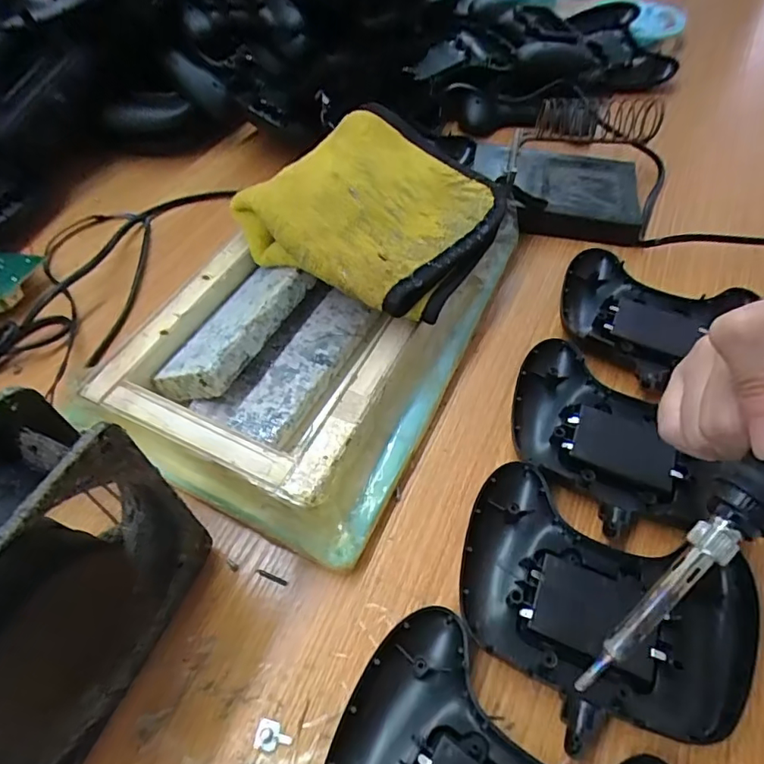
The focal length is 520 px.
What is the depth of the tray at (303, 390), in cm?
31.3
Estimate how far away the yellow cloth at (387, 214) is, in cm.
31.6
